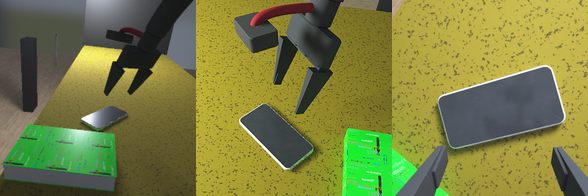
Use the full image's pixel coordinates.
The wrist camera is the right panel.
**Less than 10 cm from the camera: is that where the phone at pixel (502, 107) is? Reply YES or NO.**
NO

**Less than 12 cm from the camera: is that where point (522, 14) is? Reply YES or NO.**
NO

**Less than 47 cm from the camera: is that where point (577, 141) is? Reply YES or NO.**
YES

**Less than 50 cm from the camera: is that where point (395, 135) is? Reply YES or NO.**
YES

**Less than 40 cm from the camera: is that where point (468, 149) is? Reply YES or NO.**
YES

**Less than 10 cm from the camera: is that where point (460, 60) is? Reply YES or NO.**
NO

